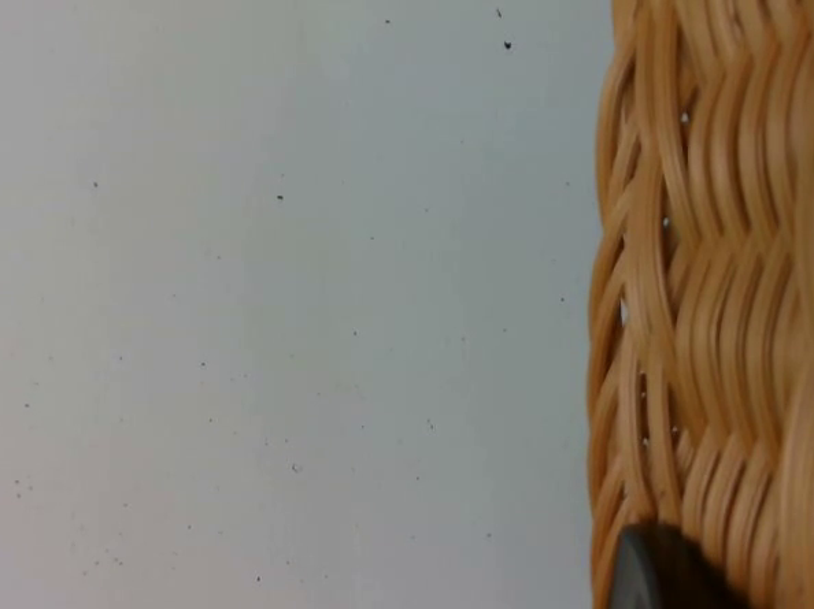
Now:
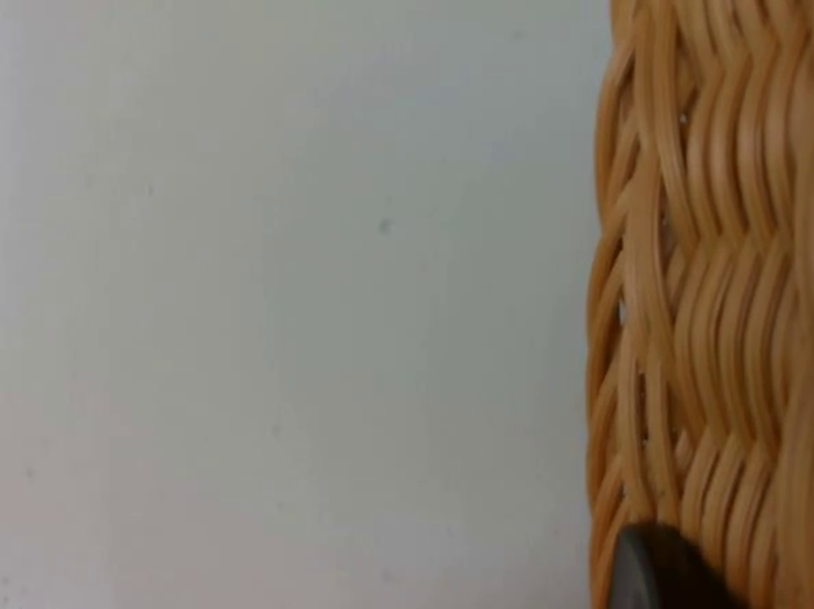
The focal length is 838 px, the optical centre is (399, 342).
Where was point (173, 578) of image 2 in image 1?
[143, 466]
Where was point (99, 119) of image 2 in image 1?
[54, 145]
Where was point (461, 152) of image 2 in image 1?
[337, 137]
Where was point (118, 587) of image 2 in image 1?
[105, 474]
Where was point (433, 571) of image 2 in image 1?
[339, 452]
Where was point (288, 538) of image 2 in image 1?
[225, 434]
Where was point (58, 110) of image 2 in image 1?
[24, 141]
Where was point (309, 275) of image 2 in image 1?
[223, 243]
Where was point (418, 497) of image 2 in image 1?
[323, 400]
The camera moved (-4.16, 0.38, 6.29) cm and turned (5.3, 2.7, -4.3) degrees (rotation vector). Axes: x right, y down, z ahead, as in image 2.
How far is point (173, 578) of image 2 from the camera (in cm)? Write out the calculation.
Match in image 1: (143, 466)
Lens distortion: small
Without the rotation = (143, 466) rotated by (-5.3, -2.7, 4.3) degrees = (82, 527)
Parallax in x = 82 - 173 = -91 px
Pixels from centre = 82 - 399 = -317 px
Depth = (focal length * move right - pixels from centre * move ahead) / parallax = (838 * (-4.16) - (-317) * 6.29) / (-91) = (-3486.08 - (-1993.93)) / (-91) = -1492.15 / (-91) = 16.4 cm
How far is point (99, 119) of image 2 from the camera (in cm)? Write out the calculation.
Match in image 1: (54, 145)
Lens distortion: small
Without the rotation = (54, 145) rotated by (-5.3, -2.7, 4.3) degrees = (27, 195)
Parallax in y = 195 - 119 = 76 px
Pixels from centre = 195 - 342 = -147 px
Depth = (focal length * move down - pixels from centre * move ahead) / parallax = (838 * 0.38 - (-147) * 6.29) / 76 = (318.44 - (-924.63)) / 76 = 1243.07 / 76 = 16.4 cm
